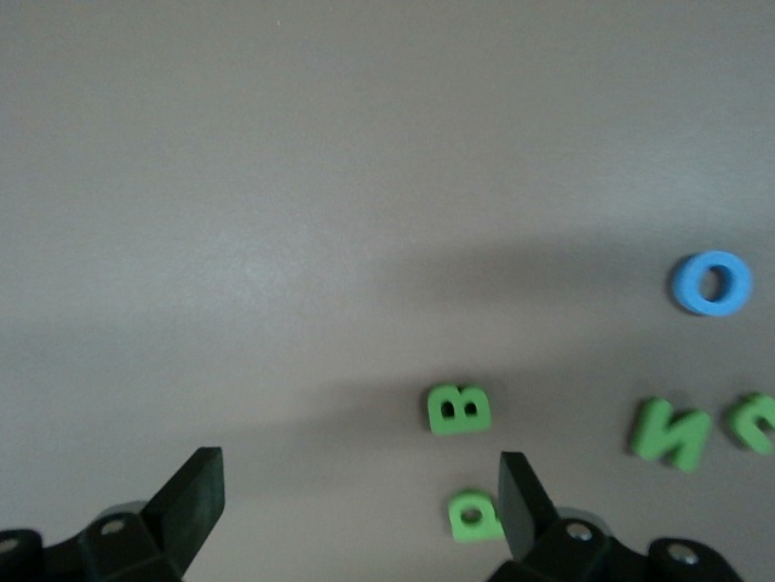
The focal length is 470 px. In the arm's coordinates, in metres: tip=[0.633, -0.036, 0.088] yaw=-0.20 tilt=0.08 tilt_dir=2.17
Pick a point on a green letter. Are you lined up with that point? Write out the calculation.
Green letter: at (658, 437)
Where the gripper would land: (383, 402)
Error right in the image: about 0.146 m
Error up in the image: about -0.018 m
Image right, in the arm's axes = (cos(yaw), sin(yaw)) = (cos(-0.20), sin(-0.20)) = (0.980, -0.199)
Image up, in the arm's axes = (-sin(yaw), cos(yaw)) = (0.199, 0.980)
Move = error right * image right + error up * image up = 0.146 * (0.980, -0.199) + (-0.018) * (0.199, 0.980) = (0.139, -0.047) m
New position = tip + move = (0.633, -0.036) + (0.139, -0.047) = (0.772, -0.083) m
Distance to move = sqrt(0.139^2 + (-0.047)^2) = 0.147 m
Lined up (within 0.02 m)? 0.147 >= 0.02, so no
